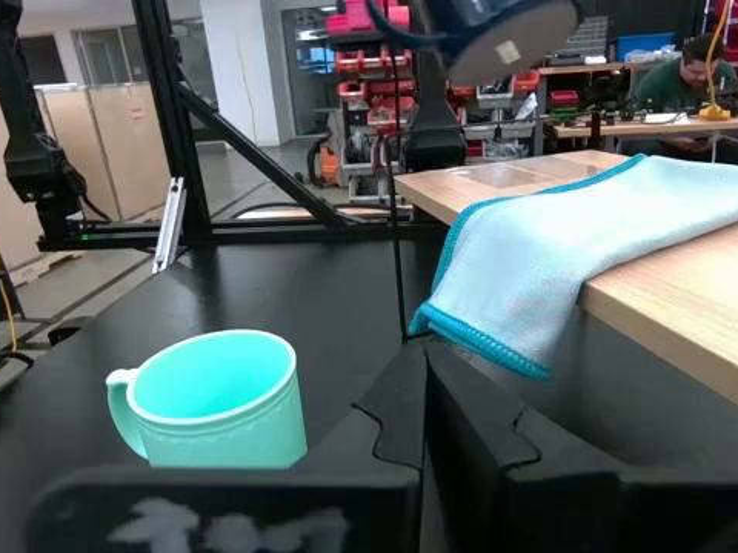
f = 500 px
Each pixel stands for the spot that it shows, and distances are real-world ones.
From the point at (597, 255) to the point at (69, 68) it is 5080 millimeters.
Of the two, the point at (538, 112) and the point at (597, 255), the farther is the point at (538, 112).
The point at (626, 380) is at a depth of 378 millimeters.
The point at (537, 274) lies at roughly 206 millimeters from the camera.
